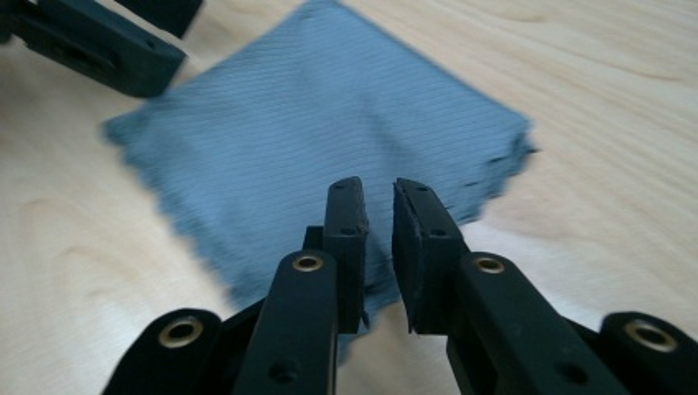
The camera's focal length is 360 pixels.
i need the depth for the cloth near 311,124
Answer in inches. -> 5.8 inches from the camera.
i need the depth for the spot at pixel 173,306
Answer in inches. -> 4.6 inches from the camera.
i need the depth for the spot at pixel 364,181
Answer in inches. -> 5.0 inches from the camera.
